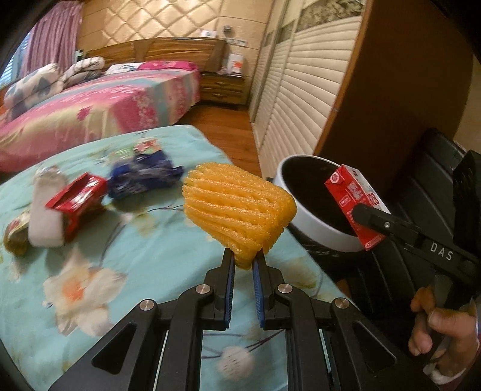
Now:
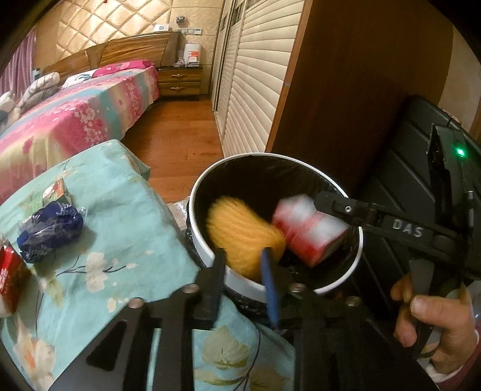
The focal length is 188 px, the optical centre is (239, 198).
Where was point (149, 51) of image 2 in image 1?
[195, 54]
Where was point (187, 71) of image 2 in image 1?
[230, 80]
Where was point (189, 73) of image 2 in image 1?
[232, 82]
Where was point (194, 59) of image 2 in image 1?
[237, 70]
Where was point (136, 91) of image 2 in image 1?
[183, 91]
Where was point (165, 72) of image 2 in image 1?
[209, 78]
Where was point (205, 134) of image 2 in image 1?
[243, 142]
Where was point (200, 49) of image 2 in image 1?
[243, 60]
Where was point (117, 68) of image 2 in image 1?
[164, 65]
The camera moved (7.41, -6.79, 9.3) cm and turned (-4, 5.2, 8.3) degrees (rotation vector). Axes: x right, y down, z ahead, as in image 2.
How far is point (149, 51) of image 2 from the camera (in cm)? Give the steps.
Same point in image 1: (195, 54)
Lens distortion: too large to triangulate
Estimated depth ≈ 132.6 cm
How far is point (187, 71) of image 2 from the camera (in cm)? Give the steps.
Same point in image 1: (230, 80)
Lens distortion: too large to triangulate
Estimated depth ≈ 153.9 cm
